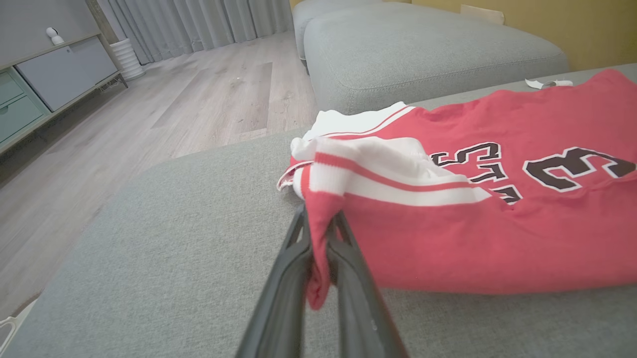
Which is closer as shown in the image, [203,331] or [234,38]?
[203,331]

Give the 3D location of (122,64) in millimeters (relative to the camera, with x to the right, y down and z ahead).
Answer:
(-2070, -1325, 2479)

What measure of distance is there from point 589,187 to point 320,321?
21.6cm

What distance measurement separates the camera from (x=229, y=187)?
0.892ft

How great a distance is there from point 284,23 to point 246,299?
3750 mm

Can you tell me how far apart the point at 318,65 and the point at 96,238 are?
783 mm

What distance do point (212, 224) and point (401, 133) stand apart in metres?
0.219

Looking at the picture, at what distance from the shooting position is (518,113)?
25.9 centimetres

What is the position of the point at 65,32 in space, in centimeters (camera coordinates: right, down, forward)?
(-235.3, -147.0, 209.8)

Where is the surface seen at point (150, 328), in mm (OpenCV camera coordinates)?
(-119, 99, 168)

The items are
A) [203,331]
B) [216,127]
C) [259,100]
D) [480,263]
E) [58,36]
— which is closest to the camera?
[480,263]

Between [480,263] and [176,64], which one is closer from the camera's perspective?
[480,263]

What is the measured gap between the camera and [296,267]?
7.3 centimetres

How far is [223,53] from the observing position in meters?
2.750

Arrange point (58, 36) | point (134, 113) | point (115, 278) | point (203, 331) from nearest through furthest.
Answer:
point (203, 331), point (115, 278), point (134, 113), point (58, 36)

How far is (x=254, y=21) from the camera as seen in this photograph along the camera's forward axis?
308.0 centimetres

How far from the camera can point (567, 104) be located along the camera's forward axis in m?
0.266

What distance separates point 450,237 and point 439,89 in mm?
500

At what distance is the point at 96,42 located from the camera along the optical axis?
2.028 meters

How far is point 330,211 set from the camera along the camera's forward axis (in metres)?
0.094

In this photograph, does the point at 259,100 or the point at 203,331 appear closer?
the point at 203,331

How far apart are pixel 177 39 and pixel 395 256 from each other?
404.0 cm

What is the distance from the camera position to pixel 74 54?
1.783 meters
